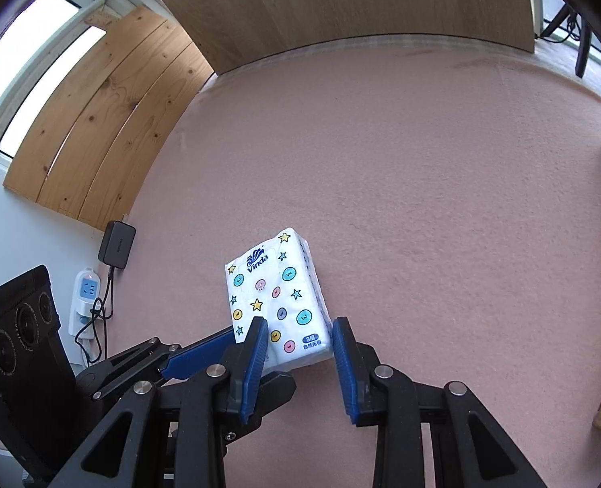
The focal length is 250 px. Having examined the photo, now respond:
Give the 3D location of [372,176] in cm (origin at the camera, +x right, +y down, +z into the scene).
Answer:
(5.4, -5.1, 17.5)

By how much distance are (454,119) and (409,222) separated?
0.107m

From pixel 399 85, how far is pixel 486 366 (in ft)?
0.808

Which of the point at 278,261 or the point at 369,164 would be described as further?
the point at 369,164

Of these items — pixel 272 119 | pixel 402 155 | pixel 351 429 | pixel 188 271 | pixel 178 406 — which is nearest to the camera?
pixel 178 406

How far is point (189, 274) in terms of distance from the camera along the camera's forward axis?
0.748ft

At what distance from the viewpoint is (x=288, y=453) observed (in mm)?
130

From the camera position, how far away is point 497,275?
0.379 ft

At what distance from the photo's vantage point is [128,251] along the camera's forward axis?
0.307 m

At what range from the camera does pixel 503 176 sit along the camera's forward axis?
5.06 inches

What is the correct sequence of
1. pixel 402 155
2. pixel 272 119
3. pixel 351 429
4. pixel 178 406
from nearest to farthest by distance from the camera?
pixel 178 406, pixel 351 429, pixel 402 155, pixel 272 119

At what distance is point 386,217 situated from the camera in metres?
0.160

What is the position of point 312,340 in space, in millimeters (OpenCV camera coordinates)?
(6, 43, 106)

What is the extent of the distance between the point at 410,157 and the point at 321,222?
8.5 cm

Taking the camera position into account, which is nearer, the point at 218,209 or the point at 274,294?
the point at 274,294

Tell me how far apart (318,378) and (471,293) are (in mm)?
111

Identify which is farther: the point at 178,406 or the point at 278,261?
the point at 278,261

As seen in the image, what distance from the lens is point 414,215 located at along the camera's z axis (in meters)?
0.152

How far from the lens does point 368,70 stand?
0.219m

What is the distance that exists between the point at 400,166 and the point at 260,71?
302mm

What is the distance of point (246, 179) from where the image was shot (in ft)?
0.767

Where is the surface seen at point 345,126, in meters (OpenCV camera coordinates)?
(0.040, -0.106, 0.203)

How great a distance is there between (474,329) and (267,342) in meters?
0.118
